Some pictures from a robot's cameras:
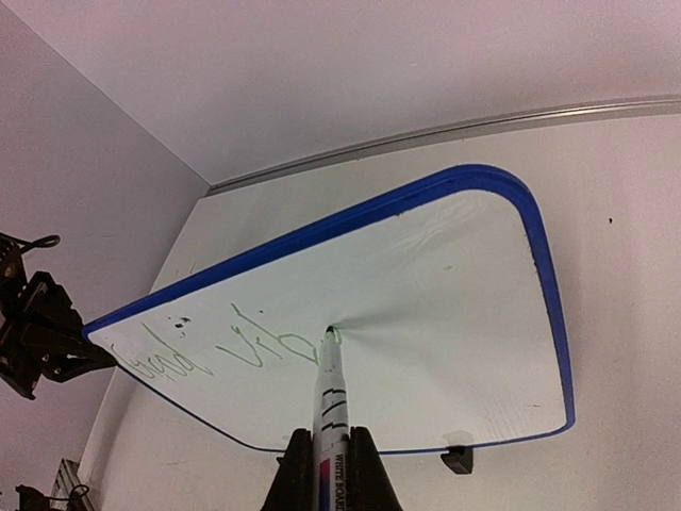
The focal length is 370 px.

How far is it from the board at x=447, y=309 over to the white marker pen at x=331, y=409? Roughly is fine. 57 mm.
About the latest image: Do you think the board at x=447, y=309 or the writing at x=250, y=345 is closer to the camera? The board.
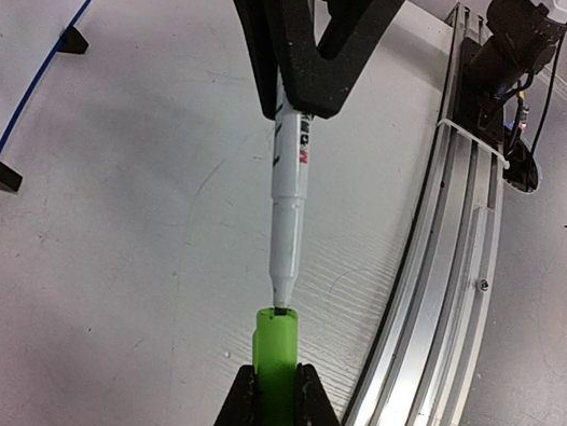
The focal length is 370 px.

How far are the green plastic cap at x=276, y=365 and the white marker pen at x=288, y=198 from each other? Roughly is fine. 44 mm.
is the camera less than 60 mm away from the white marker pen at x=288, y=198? Nope.
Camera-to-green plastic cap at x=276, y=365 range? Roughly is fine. 90 mm.
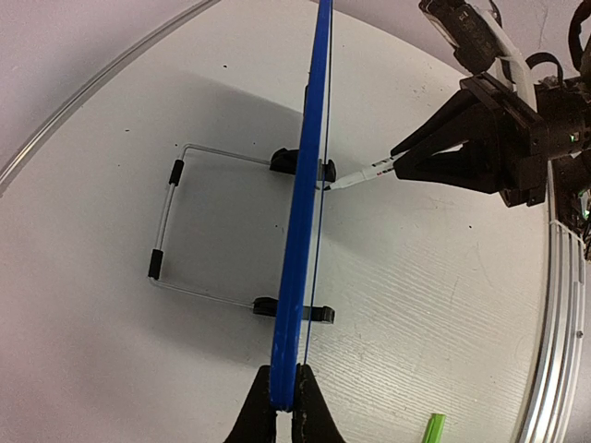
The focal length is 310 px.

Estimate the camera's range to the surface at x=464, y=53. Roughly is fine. 151 mm.
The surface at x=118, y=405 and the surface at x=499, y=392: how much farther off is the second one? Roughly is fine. 50 mm.
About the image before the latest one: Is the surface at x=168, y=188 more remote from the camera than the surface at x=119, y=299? Yep.
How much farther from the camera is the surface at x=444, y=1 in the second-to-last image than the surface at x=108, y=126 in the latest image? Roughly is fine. 161 mm.
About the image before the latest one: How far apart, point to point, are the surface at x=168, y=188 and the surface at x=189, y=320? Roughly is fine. 101 mm.
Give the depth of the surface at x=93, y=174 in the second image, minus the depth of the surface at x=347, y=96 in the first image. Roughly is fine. -246 mm.
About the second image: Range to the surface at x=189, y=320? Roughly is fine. 236 mm.
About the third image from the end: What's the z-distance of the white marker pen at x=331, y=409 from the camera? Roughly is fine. 94 mm.
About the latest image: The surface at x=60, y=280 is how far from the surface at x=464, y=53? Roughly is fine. 389 mm.
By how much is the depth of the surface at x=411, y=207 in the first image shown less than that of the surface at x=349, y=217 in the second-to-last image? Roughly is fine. 204 mm.
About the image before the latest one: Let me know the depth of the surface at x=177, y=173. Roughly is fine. 278 mm.
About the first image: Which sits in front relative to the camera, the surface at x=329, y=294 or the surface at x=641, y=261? The surface at x=329, y=294.
